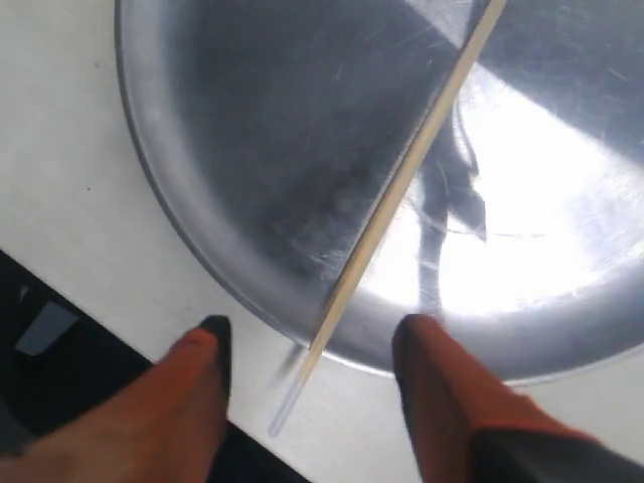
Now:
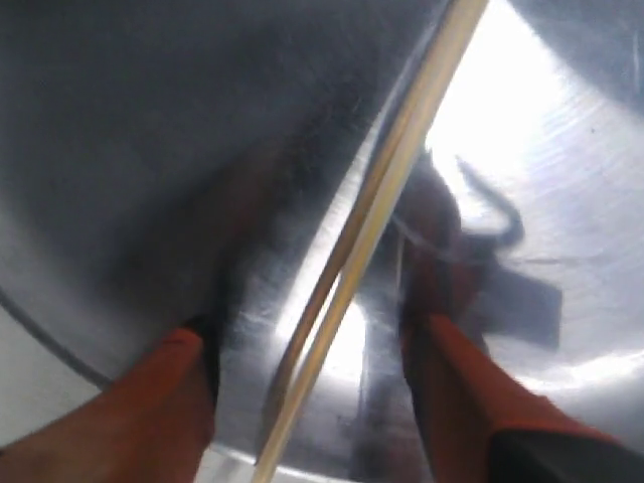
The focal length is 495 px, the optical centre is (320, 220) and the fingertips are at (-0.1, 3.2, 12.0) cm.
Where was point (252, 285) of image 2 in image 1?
[318, 238]
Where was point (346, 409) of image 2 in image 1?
[369, 323]
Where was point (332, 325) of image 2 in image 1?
[362, 263]
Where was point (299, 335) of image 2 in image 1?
[345, 271]
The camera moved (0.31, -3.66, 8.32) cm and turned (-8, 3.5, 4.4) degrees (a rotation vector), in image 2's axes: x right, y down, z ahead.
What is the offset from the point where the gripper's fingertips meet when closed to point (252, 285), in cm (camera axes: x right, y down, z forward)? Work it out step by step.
In image 1: (318, 238)
Lens distortion: small
With the camera's turn undone = (318, 238) rotated by (8, -3.5, -4.4) degrees = (286, 170)
Parallax in y = 170 − 285 = -115 px
Pixels from centre = 170 − 220 = -50 px
Depth = (focal length × move down − pixels from centre × move ahead) ÷ parallax = (495 × (-3.66) − (-50) × 8.32) ÷ (-115) = (-1811.7 − (-416)) ÷ (-115) = -1395.7 ÷ (-115) = 12.1 cm
Right of the camera = (x − centre x) × depth ÷ focal length = (252 − 320) × 12.1 ÷ 495 = -1.7 cm
Down from the camera = (y − centre y) × depth ÷ focal length = (285 − 220) × 12.1 ÷ 495 = 1.6 cm
From the fingertips = (right, down, depth) − fingertips = (-1.7, 1.6, 12.1) − (-0.1, 3.2, 12.0) = (-1.6, -1.6, 0.1) cm
Is that point where the fingertips would close? maybe
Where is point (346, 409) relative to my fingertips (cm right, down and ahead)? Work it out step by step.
In image 1: (369, 323)
Lens distortion: small
With the camera's turn undone = (369, 323) rotated by (8, -3.5, -4.4) degrees = (343, 249)
Parallax in y = 249 − 409 = -160 px
Pixels from centre = 249 − 220 = 29 px
Depth = (focal length × move down − pixels from centre × move ahead) ÷ parallax = (495 × (-3.66) − 29 × 8.32) ÷ (-160) = (-1811.7 − 241.28) ÷ (-160) = -2052.98 ÷ (-160) = 12.8 cm
Right of the camera = (x − centre x) × depth ÷ focal length = (346 − 320) × 12.8 ÷ 495 = 0.7 cm
Down from the camera = (y − centre y) × depth ÷ focal length = (409 − 220) × 12.8 ÷ 495 = 4.9 cm
From the fingertips = (right, down, depth) − fingertips = (0.7, 4.9, 12.8) − (-0.1, 3.2, 12.0) = (0.8, 1.7, 0.8) cm
Is that point where the fingertips would close? no
